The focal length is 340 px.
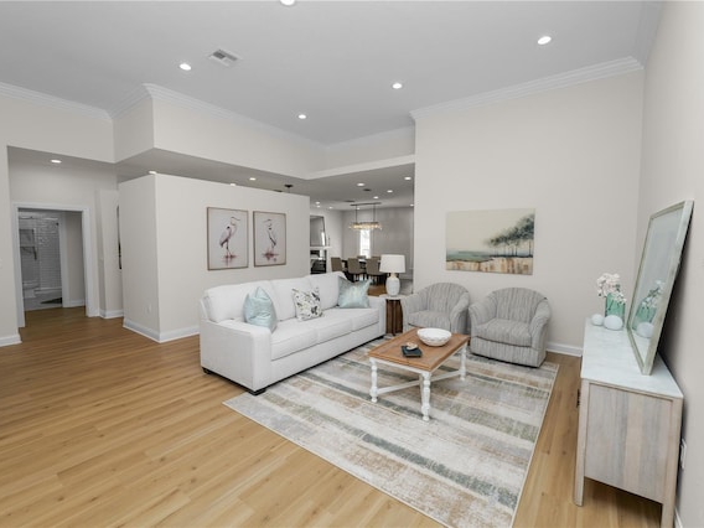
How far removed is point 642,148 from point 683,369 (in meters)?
2.89

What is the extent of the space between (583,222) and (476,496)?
3.46 meters

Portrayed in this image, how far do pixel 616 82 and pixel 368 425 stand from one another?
14.7 ft

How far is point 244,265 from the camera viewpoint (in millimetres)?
5815

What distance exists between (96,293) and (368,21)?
21.6 feet

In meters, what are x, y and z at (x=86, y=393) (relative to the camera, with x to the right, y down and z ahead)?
(-2.47, 1.21, 3.13)

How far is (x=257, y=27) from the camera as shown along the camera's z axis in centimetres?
318

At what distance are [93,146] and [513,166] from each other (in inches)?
241

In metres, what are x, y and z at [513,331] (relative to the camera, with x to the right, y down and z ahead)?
(1.80, 0.75, 3.77)

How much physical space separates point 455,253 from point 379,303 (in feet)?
4.32

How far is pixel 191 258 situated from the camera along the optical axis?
16.7 ft

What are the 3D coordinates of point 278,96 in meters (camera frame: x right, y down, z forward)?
(-1.02, -2.33, 4.68)

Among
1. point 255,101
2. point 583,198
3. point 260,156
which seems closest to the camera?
point 583,198

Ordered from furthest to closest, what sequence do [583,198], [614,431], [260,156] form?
1. [260,156]
2. [583,198]
3. [614,431]

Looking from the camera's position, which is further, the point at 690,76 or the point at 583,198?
the point at 583,198

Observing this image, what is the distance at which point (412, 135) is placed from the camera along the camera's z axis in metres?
5.97

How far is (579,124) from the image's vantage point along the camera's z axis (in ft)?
13.2

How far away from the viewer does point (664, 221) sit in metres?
2.29

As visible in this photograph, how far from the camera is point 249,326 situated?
3.23m

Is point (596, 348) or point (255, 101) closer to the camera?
point (596, 348)

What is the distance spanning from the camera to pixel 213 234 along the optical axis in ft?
17.5

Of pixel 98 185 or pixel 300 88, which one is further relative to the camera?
pixel 98 185

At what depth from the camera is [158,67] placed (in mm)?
3898
